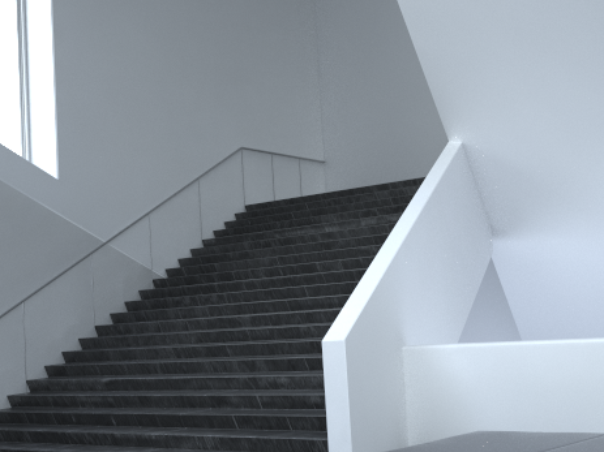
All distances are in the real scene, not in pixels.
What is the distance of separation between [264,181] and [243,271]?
5215 millimetres

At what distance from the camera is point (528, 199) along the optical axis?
1616 centimetres

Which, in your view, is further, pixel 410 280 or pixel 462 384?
pixel 410 280

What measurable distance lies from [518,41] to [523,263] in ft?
17.4

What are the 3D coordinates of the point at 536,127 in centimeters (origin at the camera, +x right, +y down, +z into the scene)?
(300, -127, 1459)

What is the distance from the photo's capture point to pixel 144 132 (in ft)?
63.6

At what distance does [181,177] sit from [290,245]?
10.3ft

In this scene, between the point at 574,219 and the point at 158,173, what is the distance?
7.27 m

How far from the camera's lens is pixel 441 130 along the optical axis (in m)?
22.7

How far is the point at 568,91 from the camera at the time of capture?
13.6m

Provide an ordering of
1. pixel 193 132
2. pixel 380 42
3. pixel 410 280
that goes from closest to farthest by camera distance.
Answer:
pixel 410 280 < pixel 193 132 < pixel 380 42

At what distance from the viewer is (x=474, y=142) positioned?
1574cm

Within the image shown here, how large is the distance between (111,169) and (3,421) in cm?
458

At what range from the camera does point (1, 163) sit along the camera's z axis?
16433 mm

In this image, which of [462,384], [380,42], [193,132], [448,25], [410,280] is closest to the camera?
[462,384]

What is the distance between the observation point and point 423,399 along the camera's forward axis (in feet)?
39.3

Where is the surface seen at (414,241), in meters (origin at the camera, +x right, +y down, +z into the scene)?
(1.27, 0.18, 13.01)

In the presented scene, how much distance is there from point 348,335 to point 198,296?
23.0ft

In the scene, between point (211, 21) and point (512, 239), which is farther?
point (211, 21)

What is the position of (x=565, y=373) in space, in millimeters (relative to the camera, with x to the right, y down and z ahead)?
(2471, 1385, 10758)

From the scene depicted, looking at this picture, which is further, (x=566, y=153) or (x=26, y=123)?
(x=26, y=123)

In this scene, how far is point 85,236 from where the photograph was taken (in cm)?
1786

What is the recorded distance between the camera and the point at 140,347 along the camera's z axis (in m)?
16.5
